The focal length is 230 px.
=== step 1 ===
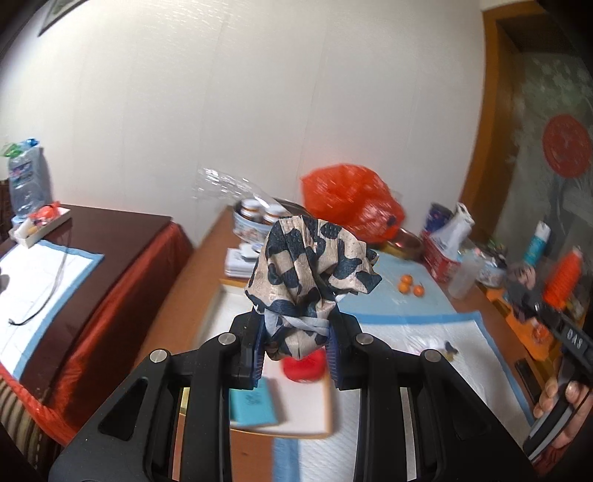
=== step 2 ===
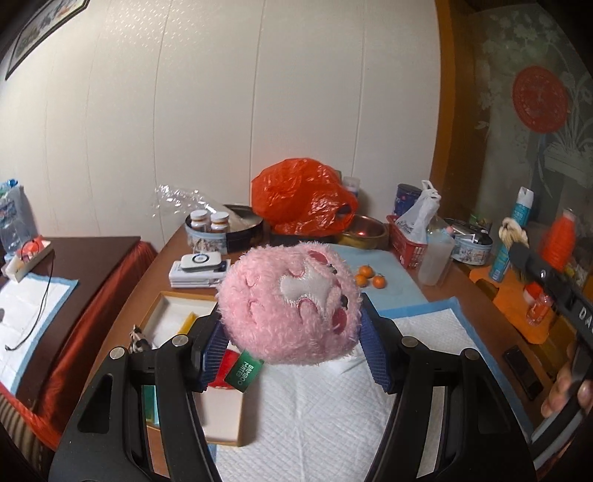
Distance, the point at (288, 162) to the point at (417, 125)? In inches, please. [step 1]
~22.1 in.
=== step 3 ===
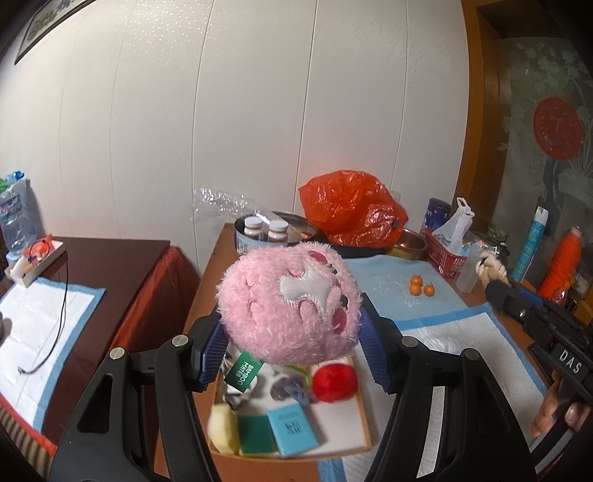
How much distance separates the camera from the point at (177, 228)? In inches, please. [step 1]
~34.0 in.
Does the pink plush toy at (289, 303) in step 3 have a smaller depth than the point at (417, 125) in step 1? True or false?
True.
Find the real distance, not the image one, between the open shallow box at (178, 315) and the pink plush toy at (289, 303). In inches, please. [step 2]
~16.6 in.
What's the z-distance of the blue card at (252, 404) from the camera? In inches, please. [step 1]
~9.2 in.
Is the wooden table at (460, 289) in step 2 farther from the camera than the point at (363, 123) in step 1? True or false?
False.
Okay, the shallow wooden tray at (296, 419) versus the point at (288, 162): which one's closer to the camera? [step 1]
The shallow wooden tray at (296, 419).
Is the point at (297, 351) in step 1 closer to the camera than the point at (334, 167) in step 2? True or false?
True.
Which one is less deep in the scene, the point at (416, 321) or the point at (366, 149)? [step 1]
The point at (416, 321).
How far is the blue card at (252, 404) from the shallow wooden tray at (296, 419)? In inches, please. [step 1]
~2.8 in.
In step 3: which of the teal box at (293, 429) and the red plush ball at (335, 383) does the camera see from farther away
The red plush ball.
